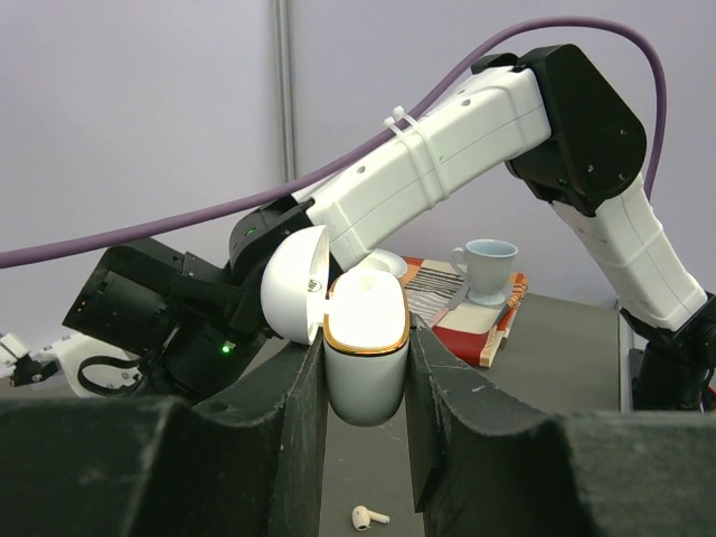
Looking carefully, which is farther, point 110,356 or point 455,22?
point 455,22

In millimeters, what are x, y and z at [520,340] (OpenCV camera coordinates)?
(236, 107, 656)

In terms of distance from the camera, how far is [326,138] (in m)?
0.974

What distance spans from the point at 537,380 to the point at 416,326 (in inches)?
19.64

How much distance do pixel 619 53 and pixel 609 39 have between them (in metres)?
0.027

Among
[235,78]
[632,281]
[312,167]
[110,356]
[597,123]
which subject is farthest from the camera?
[312,167]

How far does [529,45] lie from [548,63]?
1.827 ft

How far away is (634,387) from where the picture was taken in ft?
1.752

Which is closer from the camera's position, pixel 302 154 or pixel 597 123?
pixel 597 123

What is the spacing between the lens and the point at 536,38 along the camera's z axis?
73.4cm

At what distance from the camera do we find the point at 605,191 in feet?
1.058

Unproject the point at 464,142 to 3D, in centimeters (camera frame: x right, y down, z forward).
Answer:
(6.8, -8.6, 29.5)

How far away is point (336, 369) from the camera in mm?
111

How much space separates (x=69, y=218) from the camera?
0.624 meters

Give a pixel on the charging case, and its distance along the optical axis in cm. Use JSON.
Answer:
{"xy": [365, 336], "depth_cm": 11.0}

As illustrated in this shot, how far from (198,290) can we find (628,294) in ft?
1.316

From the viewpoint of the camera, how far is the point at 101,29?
615 millimetres

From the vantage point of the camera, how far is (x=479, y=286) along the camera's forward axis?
29.40 inches
